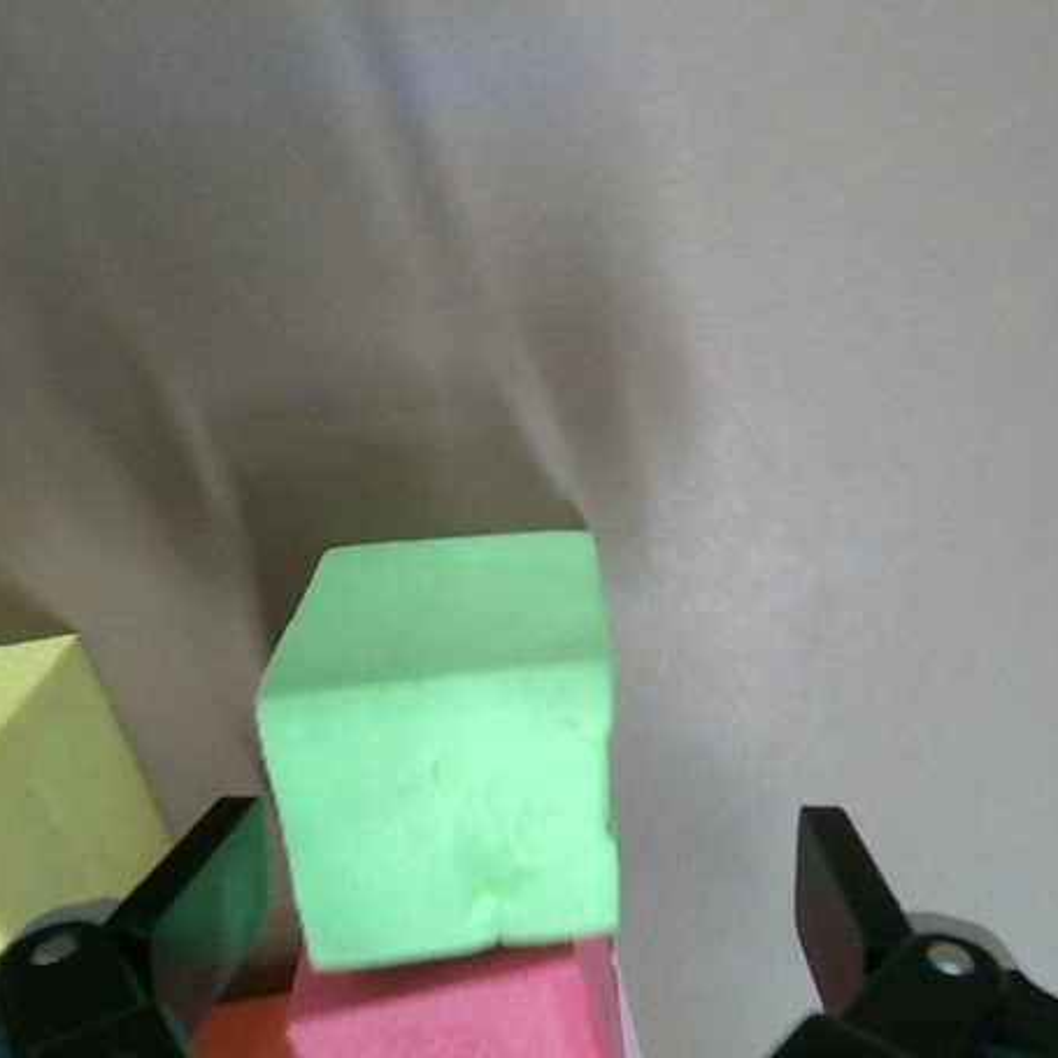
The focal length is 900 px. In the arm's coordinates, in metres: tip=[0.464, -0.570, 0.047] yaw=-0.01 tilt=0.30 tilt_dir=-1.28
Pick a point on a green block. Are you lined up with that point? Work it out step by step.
Green block: pixel (435, 698)
Spot straight below the gripper: (534, 850)
Offset right in the picture ~ -0.014 m
Offset up in the picture ~ 0.040 m
Picture right, in the arm's axes = (cos(yaw), sin(yaw)) = (cos(-0.01), sin(-0.01)) = (1.000, -0.010)
Picture up, in the arm's axes = (-sin(yaw), cos(yaw)) = (0.010, 1.000)
Move = offset right * picture right + offset up * picture up = -0.014 * (1.000, -0.010) + 0.040 * (0.010, 1.000) = (-0.014, 0.040) m
Goal = tip + move = (0.464, -0.570) + (-0.014, 0.040) = (0.450, -0.530) m
Distance to move = sqrt((-0.014)**2 + 0.040**2) = 0.042 m
Lined up (within 0.02 m)? 0.042 >= 0.02, so no
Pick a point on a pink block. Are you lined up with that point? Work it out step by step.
Pink block: pixel (545, 1001)
Spot straight below the gripper: (534, 850)
Offset right in the picture ~ 0.000 m
Offset up in the picture ~ -0.023 m
Picture right, in the arm's axes = (cos(yaw), sin(yaw)) = (cos(-0.01), sin(-0.01)) = (1.000, -0.010)
Picture up, in the arm's axes = (-sin(yaw), cos(yaw)) = (0.010, 1.000)
Move = offset right * picture right + offset up * picture up = 0.000 * (1.000, -0.010) + (-0.023) * (0.010, 1.000) = (0.000, -0.023) m
Goal = tip + move = (0.464, -0.570) + (0.000, -0.023) = (0.464, -0.593) m
Distance to move = sqrt(0.000**2 + (-0.023)**2) = 0.023 m
Lined up (within 0.02 m)? 0.023 >= 0.02, so no
